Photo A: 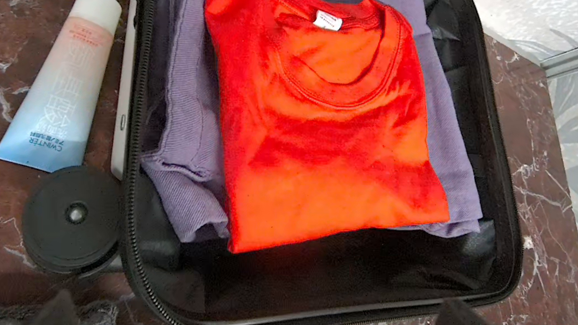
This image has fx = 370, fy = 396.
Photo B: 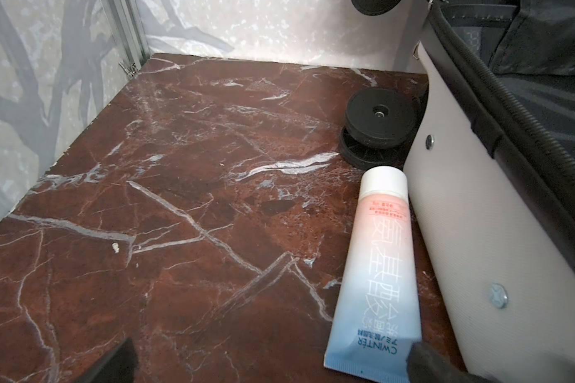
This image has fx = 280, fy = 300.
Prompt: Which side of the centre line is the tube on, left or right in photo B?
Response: right

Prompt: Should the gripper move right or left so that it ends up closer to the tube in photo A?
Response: left

